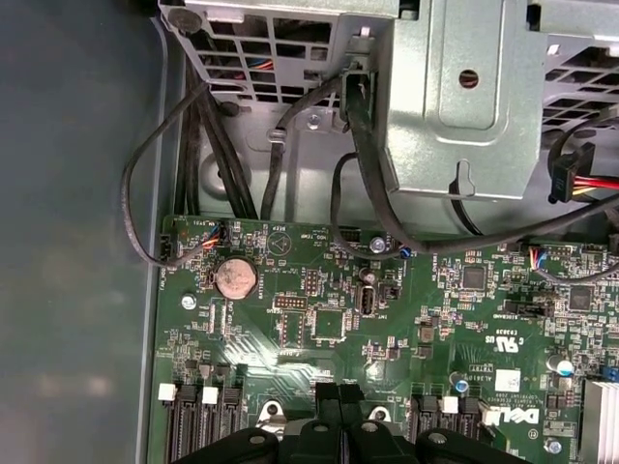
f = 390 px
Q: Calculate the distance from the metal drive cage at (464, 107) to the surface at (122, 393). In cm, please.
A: 17.9 centimeters
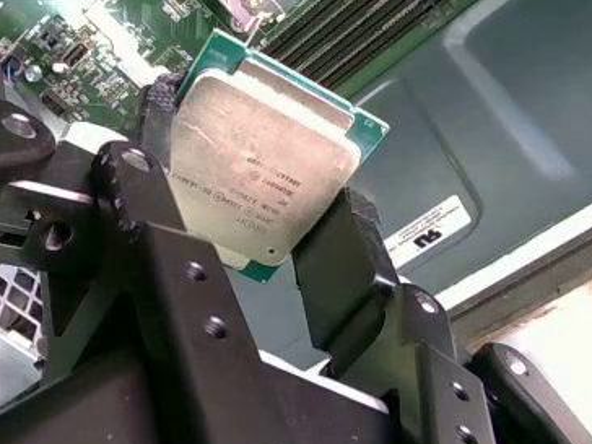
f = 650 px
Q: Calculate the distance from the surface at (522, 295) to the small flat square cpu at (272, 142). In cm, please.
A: 8.8 centimeters
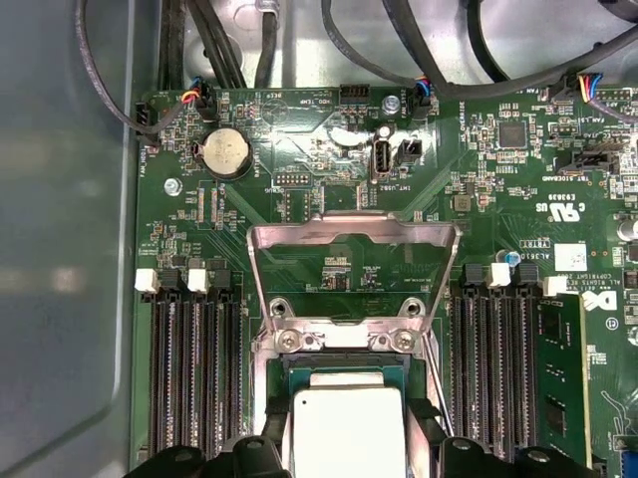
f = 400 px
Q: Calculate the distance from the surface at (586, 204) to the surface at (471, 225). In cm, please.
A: 5.0 centimeters
